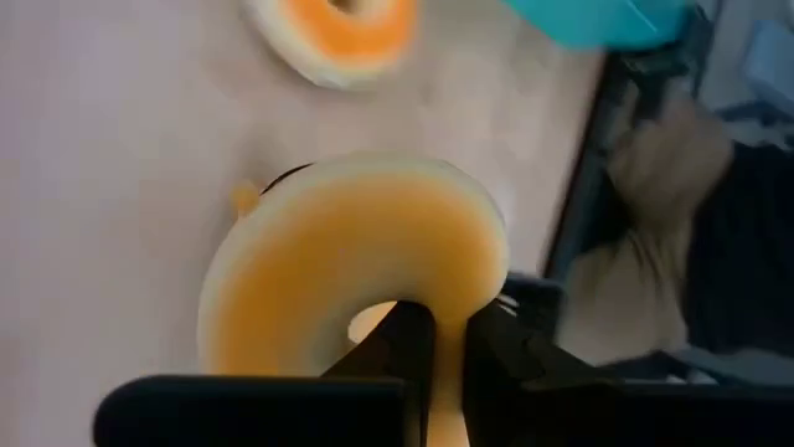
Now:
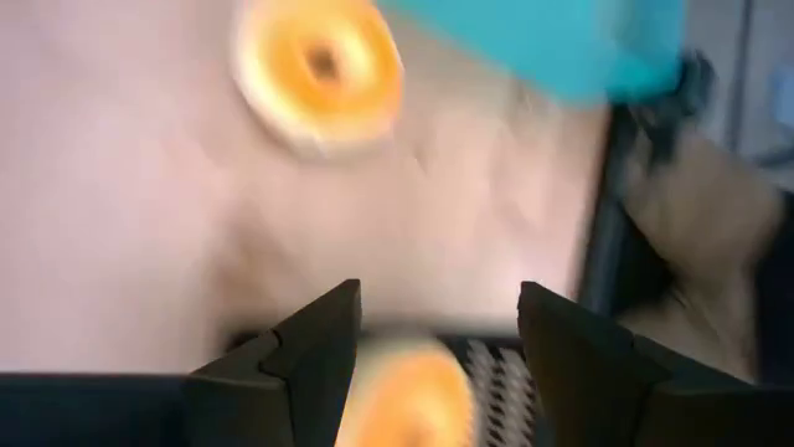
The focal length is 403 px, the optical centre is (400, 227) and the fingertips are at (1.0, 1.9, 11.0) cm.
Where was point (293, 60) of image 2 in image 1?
out of view
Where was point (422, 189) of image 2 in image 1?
[425, 122]
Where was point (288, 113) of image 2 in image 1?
[305, 43]
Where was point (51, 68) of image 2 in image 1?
out of view
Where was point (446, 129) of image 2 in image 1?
[453, 68]
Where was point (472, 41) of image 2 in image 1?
out of view
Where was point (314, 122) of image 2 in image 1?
[330, 53]
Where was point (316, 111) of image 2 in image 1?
[333, 39]
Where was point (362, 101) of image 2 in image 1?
[377, 37]
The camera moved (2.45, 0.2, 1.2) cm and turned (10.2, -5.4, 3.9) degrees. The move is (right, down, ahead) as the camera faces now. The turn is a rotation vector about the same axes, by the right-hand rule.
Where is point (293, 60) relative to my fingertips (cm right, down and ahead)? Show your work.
Match in image 1: out of view, so can't triangulate
Estimated depth ≈ 19.5 cm
Right of the camera = (x - centre x) × depth / focal length = (293 - 400) × 19.5 / 403 = -5.2 cm
Down from the camera = (y - centre y) × depth / focal length = (60 - 227) × 19.5 / 403 = -8.1 cm
From the fingertips = (right, down, depth) - fingertips = (-5.2, -8.1, 19.5) - (1.0, 1.9, 11.0) = (-6.2, -10.0, 8.5) cm
Between the fingers? no
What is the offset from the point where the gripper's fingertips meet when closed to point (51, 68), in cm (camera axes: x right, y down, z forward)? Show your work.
Match in image 1: out of view, so can't triangulate
Estimated depth ≈ 17.4 cm
Right of the camera ≈ -15.3 cm
Down from the camera ≈ -6.9 cm
From the fingertips = (right, down, depth) - fingertips = (-15.3, -6.9, 17.4) - (1.0, 1.9, 11.0) = (-16.3, -8.8, 6.4) cm
Between the fingers? no
